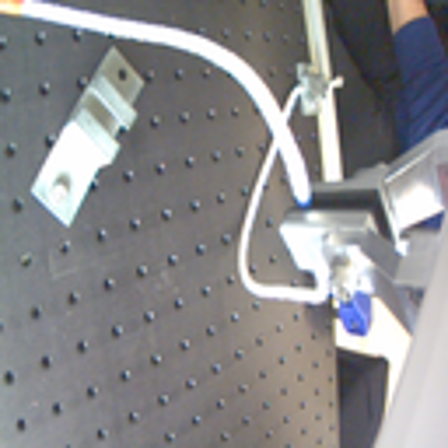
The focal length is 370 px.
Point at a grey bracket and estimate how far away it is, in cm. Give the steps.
Pixel: (89, 145)
Opposite edges: (69, 125), (118, 152)
Size in pixels = sqrt((118 - 69)^2 + (152 - 125)^2) = 56 px
Actual size: about 3.2 cm
Distance from the camera = focal length * actual size / size in pixels = 370 * 3.2 / 56 = 21.1 cm
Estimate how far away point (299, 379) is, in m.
0.373
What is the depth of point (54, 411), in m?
0.221
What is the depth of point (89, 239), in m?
0.233
